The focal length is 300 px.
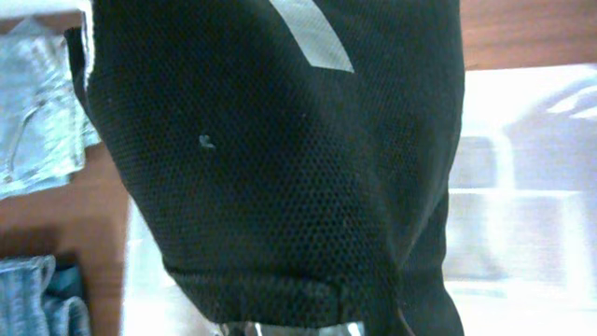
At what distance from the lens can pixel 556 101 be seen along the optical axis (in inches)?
14.01

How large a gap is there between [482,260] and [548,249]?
0.071 meters

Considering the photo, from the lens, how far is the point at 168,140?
71 mm

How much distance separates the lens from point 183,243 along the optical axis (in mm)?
72

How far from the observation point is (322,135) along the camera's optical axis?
7.1 cm

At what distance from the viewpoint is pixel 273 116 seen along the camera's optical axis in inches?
2.79

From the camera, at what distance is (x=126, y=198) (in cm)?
42.1

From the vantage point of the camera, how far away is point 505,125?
0.359 metres

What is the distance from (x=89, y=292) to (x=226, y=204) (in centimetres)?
45.7

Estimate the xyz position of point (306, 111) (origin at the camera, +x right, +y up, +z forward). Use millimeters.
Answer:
(3, 13, 72)

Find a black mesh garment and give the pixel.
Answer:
(279,160)

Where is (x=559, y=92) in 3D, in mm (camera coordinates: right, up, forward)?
(314, 88, 357)

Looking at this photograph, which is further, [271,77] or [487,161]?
[487,161]

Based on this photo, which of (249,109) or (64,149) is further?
(64,149)

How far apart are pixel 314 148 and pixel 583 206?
416 mm

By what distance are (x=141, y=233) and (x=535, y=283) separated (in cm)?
48.2

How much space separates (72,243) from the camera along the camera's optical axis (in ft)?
1.380

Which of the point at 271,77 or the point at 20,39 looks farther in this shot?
the point at 20,39
